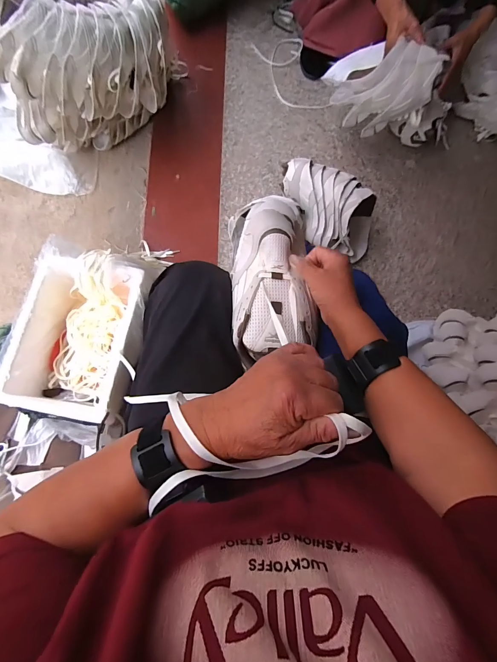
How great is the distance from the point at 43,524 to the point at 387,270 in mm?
972

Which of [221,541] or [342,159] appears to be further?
[342,159]

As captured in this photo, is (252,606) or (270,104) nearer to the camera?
(252,606)

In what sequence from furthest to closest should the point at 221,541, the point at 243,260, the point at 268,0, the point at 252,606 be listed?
the point at 268,0 > the point at 243,260 > the point at 221,541 > the point at 252,606

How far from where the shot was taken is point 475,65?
1057mm

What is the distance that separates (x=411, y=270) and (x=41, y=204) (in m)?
1.130

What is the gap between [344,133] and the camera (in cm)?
103.2

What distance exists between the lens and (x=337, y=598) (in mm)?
176

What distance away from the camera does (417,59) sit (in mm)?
766

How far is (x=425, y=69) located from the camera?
75.4 cm

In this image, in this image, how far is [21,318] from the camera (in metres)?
0.689

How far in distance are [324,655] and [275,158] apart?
1.094m

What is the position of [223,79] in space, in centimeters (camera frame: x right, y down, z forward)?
(-8.2, -81.6, 101.5)

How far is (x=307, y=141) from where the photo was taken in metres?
1.012

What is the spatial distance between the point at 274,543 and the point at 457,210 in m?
1.170

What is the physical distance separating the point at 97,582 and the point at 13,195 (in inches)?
44.24

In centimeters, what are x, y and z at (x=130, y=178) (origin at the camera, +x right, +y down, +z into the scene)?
(-34.9, -45.2, 92.6)

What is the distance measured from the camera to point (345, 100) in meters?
0.912

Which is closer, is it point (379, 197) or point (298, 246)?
point (298, 246)

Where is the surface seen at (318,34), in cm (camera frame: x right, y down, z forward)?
(22.4, -95.3, 100.4)

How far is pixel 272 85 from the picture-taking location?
103.9 centimetres

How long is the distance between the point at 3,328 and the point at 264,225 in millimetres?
766

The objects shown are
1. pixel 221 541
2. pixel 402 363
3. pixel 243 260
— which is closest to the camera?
pixel 221 541
